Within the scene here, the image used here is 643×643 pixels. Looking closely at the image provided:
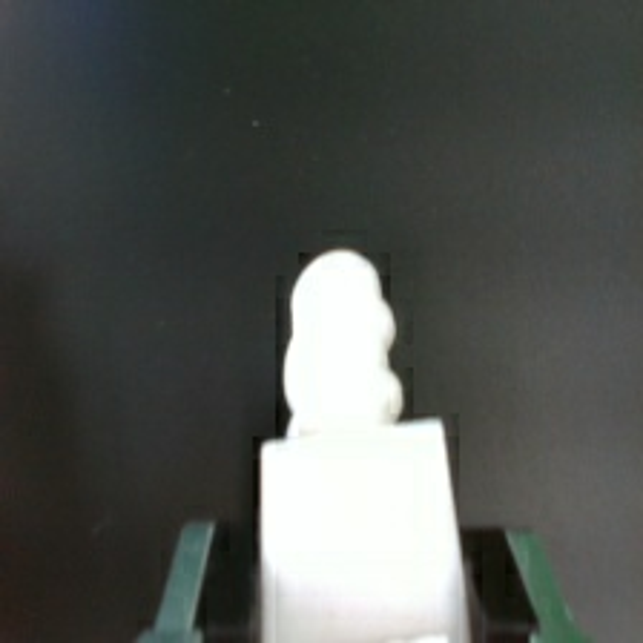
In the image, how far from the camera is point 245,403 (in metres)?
0.113

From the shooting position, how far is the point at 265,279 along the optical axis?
12.5 centimetres

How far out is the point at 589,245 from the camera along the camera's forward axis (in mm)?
128

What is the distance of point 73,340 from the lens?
12.0 centimetres

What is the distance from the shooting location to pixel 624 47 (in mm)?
153

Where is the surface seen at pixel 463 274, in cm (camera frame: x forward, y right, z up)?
(12.5, 3.8, 0.7)

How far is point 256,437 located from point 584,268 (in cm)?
9.2

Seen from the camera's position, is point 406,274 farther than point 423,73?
No

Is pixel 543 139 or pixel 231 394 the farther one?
pixel 543 139

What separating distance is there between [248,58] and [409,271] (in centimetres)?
7.0

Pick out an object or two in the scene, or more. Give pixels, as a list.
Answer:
- white leg [360, 518]

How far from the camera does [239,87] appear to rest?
14.9 cm

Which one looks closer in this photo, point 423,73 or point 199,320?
point 199,320

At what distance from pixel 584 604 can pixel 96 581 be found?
0.106m

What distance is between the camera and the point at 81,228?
131mm

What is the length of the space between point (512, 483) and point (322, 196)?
2.65 inches

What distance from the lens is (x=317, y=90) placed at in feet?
0.486

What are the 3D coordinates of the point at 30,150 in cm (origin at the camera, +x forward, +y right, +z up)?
(14.1, -9.2, 2.9)
